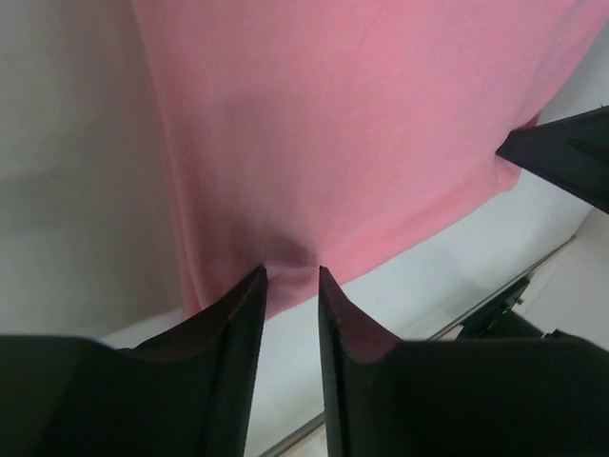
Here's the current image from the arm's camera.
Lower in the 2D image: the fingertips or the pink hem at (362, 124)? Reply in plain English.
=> The fingertips are lower in the 2D image.
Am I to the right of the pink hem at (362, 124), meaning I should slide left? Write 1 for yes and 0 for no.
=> 0
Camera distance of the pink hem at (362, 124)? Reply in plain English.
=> In camera coordinates, the pink hem at (362, 124) has a depth of 5.4in.
